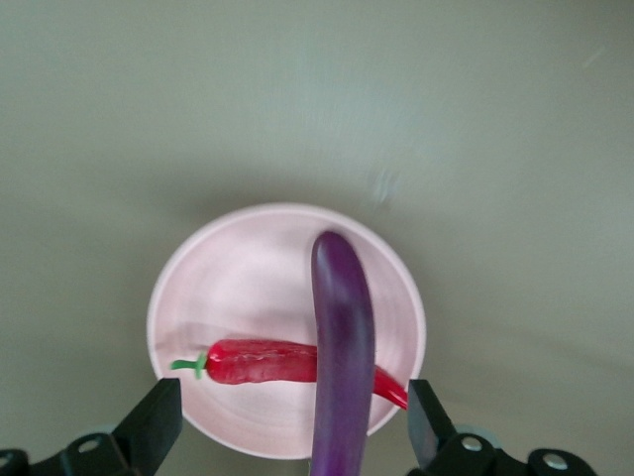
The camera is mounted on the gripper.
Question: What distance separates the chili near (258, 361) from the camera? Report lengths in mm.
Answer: Around 292 mm.

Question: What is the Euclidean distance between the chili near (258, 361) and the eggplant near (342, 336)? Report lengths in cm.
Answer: Approximately 7.7 cm.

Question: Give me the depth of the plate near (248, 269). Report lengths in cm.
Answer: About 28.6 cm from the camera.

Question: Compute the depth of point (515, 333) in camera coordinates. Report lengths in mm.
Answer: I'd estimate 308 mm.

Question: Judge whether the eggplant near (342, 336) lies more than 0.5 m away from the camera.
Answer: Nope.

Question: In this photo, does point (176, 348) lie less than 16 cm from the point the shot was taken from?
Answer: Nope.

